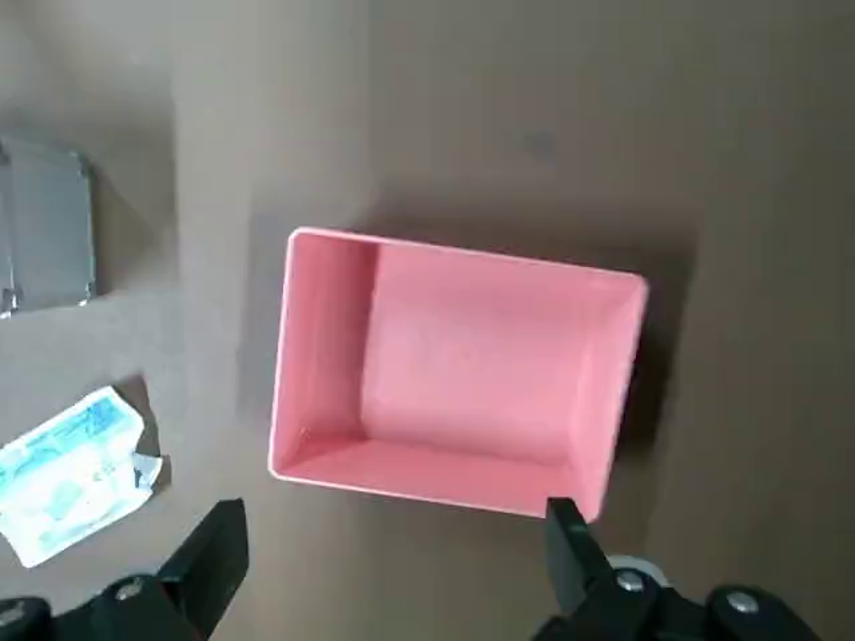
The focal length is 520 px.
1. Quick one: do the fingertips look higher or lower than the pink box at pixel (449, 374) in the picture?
lower
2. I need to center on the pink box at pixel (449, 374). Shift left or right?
right
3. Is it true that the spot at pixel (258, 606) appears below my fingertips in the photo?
yes
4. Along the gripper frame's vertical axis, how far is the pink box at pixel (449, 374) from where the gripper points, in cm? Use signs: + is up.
-5.1
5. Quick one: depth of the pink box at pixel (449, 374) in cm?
57.5
